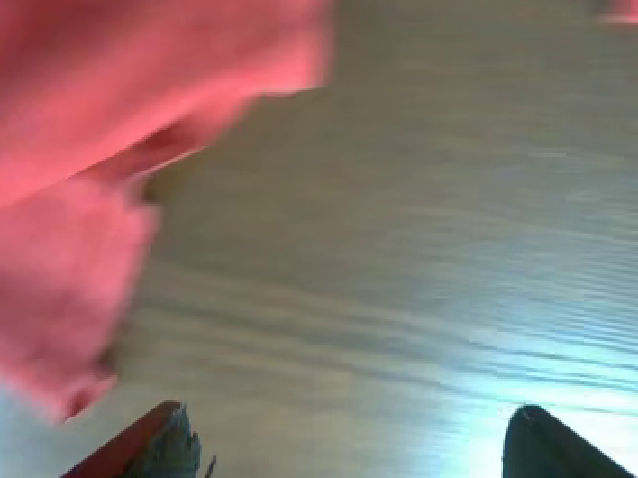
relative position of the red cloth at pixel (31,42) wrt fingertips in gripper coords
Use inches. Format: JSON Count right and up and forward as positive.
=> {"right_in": -4.1, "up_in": 1.8, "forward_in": 4.9}
